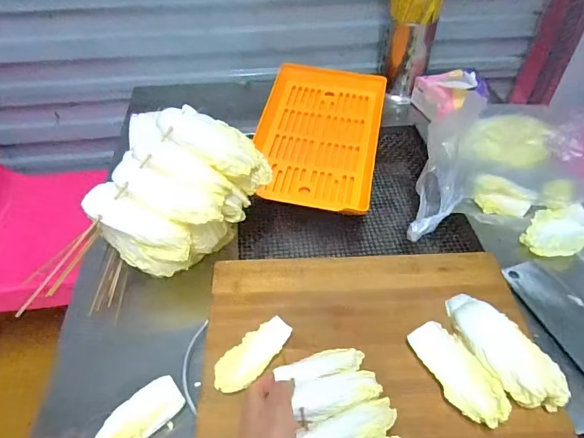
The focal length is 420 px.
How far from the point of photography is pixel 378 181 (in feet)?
2.461

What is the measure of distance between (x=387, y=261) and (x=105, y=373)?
379 millimetres

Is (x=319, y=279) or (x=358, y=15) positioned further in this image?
(x=358, y=15)

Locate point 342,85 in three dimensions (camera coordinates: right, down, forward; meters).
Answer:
(0.102, -0.269, 0.846)

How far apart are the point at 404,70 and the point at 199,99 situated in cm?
44.6

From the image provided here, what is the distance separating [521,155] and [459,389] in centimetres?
45.1

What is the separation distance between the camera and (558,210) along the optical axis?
62.9 cm

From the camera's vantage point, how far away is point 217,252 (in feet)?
1.979

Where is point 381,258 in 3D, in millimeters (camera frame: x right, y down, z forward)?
(118, 52, 558)

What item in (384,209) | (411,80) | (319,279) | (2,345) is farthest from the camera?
(2,345)

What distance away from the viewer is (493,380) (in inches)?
17.30

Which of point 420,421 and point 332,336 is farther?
point 332,336

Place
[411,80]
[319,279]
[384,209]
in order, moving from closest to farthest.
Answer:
[319,279]
[384,209]
[411,80]

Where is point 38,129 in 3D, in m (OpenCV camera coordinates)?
(-0.637, -0.225, 1.056)

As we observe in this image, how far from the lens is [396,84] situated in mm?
882

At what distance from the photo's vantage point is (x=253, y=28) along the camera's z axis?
3.015ft

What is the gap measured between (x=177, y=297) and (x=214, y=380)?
0.160 m

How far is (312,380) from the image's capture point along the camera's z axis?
432 mm

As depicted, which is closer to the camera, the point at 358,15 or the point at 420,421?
the point at 420,421

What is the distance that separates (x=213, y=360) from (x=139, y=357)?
12.8 cm

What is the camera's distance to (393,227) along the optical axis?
0.677 meters

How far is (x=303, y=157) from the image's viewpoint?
2.458ft

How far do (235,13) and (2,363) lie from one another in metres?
0.954
